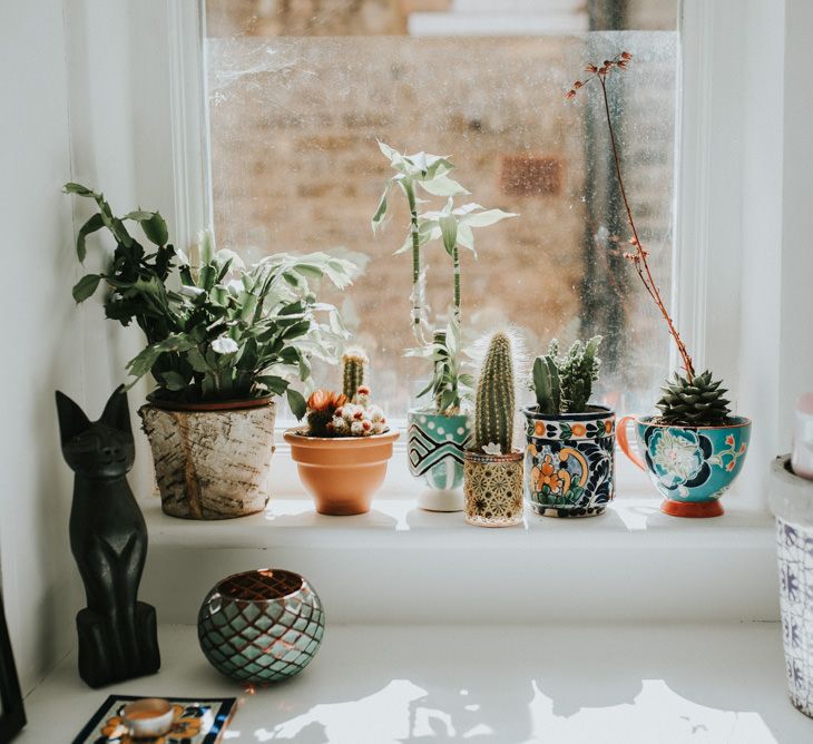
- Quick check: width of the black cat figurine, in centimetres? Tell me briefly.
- Best guess: 6.7 cm.
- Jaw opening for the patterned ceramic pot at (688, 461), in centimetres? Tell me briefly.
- Just about 12.0 cm.
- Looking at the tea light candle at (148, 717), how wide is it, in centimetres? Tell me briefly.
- Approximately 4.0 cm.
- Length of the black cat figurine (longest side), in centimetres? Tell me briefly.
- 25.0 cm end to end.
